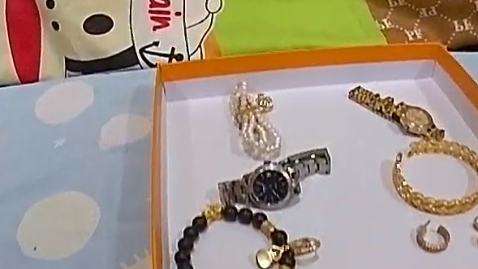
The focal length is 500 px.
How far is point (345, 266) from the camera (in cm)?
24.1
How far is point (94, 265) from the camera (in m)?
0.237
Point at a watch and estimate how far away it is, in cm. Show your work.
Position in the image: (272, 185)
Opposite edges: (220, 200), (330, 168)
Size in the image = √((330 - 220)² + (200 - 168)²) = 115 px
Real size ≈ 6.6 cm
Depth = focal length · real size / size in the image = 500 · 6.6 / 115 = 28.7 cm
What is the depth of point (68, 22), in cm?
36.8
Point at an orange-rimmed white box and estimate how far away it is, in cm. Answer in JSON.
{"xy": [398, 71], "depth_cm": 35.8}
